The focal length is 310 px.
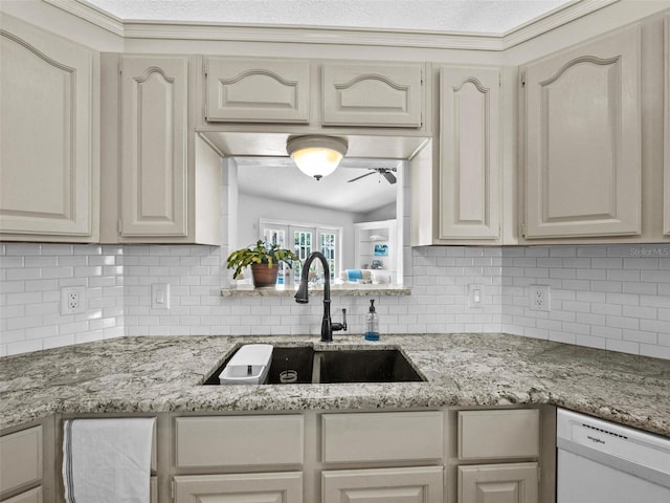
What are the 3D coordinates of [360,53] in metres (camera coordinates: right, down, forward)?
(0.11, -0.85, 1.35)

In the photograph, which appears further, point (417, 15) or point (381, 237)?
point (381, 237)

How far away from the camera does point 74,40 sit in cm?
124

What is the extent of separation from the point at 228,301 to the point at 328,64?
1190 mm

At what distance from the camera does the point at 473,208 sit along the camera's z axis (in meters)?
1.35

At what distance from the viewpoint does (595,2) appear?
3.86ft

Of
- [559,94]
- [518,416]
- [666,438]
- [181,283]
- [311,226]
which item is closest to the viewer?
[666,438]

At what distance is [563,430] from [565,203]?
796 millimetres

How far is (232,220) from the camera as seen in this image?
67.6 inches

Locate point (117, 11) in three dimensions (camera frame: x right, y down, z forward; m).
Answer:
(-0.94, -1.04, 1.37)

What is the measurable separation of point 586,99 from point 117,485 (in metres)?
2.03

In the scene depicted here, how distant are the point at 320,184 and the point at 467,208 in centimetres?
402

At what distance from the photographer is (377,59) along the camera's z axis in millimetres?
1353

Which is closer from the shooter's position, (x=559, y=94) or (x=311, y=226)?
(x=559, y=94)

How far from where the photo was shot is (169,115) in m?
1.29

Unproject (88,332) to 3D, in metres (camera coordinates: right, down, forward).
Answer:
(-1.17, 0.38, 1.49)

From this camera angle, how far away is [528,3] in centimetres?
131

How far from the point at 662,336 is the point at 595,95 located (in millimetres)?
1000

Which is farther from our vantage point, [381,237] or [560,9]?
[381,237]

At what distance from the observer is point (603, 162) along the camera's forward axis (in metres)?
1.14

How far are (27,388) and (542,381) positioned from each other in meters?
1.66

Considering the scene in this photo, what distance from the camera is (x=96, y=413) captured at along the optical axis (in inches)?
36.9

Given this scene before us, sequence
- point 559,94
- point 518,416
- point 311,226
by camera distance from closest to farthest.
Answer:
point 518,416 < point 559,94 < point 311,226
